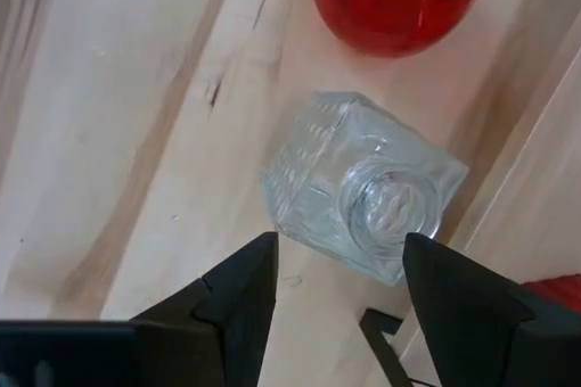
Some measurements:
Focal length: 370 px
Q: in the gripper's frame, how should the end effector translate to align with the round red vase at x=391, y=15? Reply in plain English. 18 millimetres to the right and 68 millimetres up to line up with the round red vase at x=391, y=15.
Tell me whether the jaws would still fall short of the round red vase at x=391, y=15 once pushed 20 millimetres along their axis. yes
